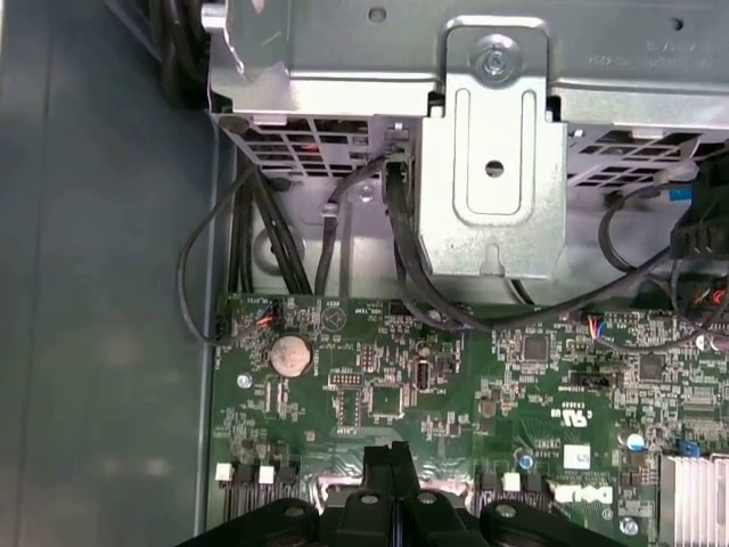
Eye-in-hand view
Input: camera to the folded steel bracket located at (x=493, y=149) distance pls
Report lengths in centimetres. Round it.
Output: 15
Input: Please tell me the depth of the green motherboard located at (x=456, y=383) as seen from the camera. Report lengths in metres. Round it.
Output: 0.23
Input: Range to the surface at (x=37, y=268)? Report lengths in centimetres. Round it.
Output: 11
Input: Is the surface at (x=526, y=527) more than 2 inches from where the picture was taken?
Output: yes
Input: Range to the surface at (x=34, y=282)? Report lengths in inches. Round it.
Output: 4
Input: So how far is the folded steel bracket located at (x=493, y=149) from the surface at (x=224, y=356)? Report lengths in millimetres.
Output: 162
